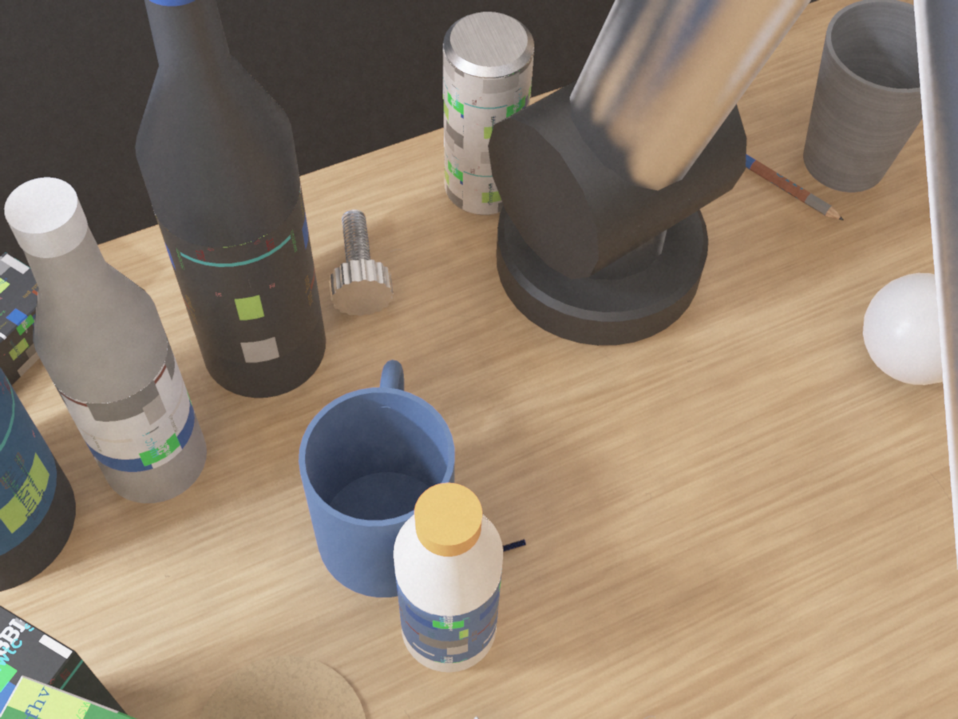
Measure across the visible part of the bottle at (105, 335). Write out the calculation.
Actual span ≈ 5.8 cm
Opposite edges: (46, 368), (156, 309)
Span in the image = √((156 - 46)² + (368 - 309)²) = 125 px
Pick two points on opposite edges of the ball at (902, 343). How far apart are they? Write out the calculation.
Actual span ≈ 6.1 cm
Opposite edges: (897, 278), (905, 382)
Span in the image = √((905 - 897)² + (382 - 278)²) = 104 px
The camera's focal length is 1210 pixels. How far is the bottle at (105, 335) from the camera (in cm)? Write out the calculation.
Distance = focal length · actual span / span in the image = 1210 · 5.8 / 125 = 56.1 cm
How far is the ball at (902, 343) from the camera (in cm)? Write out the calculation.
Distance = focal length · actual span / span in the image = 1210 · 6.1 / 104 = 71.0 cm
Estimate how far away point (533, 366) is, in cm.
74.6
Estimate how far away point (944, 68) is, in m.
0.30
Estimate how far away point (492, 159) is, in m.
0.71
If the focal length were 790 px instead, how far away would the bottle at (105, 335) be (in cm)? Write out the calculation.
Distance = focal length · actual span / span in the image = 790 · 5.8 / 125 = 36.7 cm
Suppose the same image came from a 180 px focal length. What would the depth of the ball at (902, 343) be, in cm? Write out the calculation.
Distance = focal length · actual span / span in the image = 180 · 6.1 / 104 = 10.6 cm
